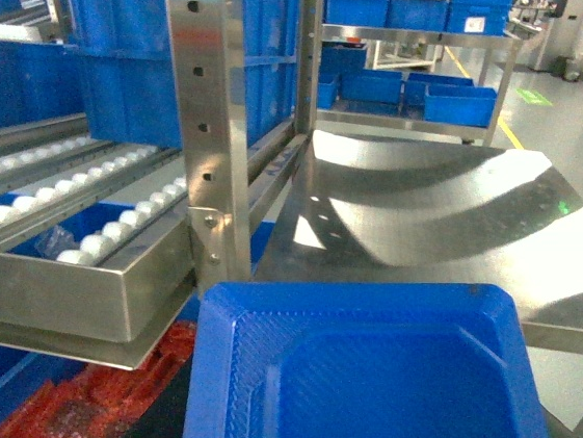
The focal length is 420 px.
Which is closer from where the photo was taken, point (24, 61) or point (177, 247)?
point (177, 247)

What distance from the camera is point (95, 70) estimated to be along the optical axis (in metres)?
0.785

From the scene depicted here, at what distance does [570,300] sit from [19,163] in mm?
828

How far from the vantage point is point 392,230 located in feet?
2.134

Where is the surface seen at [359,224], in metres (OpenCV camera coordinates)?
(0.107, 0.009, 0.665)

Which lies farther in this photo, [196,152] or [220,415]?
[196,152]

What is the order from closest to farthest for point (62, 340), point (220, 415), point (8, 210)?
point (220, 415), point (62, 340), point (8, 210)

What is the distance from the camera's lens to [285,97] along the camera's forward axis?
3.482 feet

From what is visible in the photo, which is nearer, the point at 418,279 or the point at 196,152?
the point at 196,152

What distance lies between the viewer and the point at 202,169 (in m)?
0.413

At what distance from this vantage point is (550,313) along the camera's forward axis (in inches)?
19.17

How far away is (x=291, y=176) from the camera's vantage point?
890 mm

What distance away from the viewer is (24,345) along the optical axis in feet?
1.235

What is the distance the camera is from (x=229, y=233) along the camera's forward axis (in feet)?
1.461

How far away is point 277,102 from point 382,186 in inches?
14.24

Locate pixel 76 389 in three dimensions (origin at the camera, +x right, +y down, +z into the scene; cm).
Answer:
(-40.7, 32.4, 78.7)

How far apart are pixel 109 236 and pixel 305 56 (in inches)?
26.42

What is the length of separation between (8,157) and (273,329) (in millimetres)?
850

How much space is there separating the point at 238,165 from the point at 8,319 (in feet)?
0.801

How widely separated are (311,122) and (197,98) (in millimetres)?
673

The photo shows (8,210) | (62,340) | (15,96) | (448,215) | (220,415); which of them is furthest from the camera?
(15,96)

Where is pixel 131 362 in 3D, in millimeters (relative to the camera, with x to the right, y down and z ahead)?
(-140, 127, 366)

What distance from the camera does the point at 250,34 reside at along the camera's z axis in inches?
30.47
